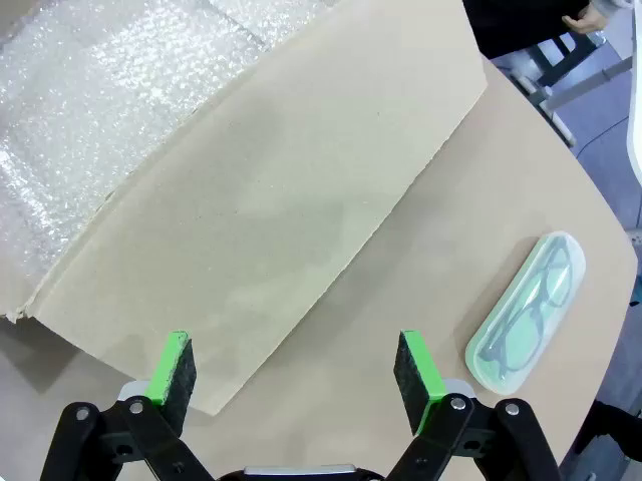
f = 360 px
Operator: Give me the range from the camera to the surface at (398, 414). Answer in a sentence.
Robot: I'd say 25.4 cm.
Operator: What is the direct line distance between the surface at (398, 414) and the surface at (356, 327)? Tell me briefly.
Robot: Roughly 8.0 cm.
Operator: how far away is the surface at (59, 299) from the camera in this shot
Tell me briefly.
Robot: Looks like 12.4 cm.
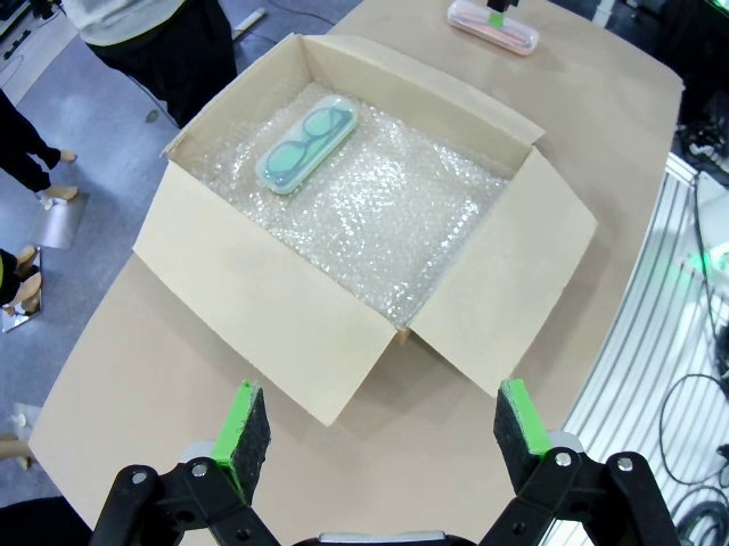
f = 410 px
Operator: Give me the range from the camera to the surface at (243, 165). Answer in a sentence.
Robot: I'd say 53.9 cm.
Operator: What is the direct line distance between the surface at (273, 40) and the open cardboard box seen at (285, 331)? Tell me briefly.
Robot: Roughly 193.4 cm.
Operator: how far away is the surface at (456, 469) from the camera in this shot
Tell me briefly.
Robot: Looks like 42.5 cm.
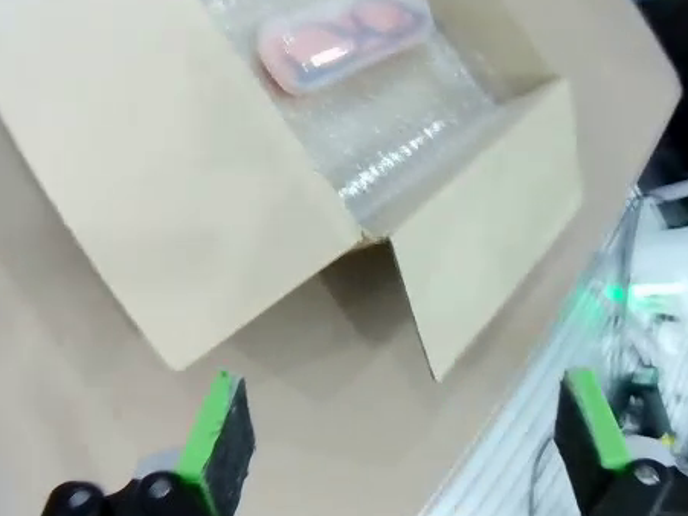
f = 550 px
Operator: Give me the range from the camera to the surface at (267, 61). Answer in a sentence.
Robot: I'd say 38.2 cm.
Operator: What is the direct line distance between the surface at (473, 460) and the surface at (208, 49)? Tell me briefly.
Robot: Roughly 54.6 cm.
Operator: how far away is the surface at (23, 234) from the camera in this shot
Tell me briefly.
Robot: Looks like 30.5 cm.
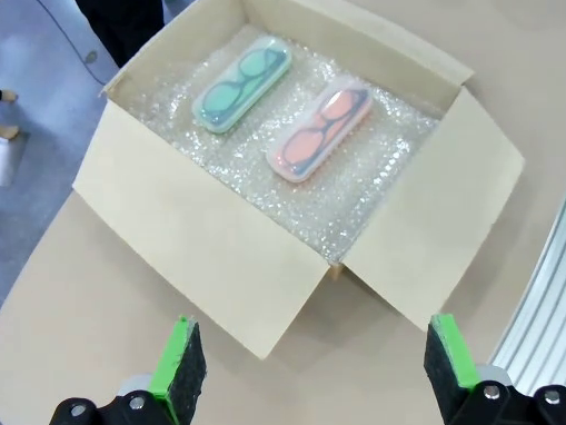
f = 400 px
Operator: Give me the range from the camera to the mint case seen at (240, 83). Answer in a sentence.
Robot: I'd say 51.7 cm.
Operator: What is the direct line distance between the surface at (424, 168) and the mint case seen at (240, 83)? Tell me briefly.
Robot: Roughly 27.0 cm.
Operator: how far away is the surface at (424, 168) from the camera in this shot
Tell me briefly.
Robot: Looks like 38.6 cm.
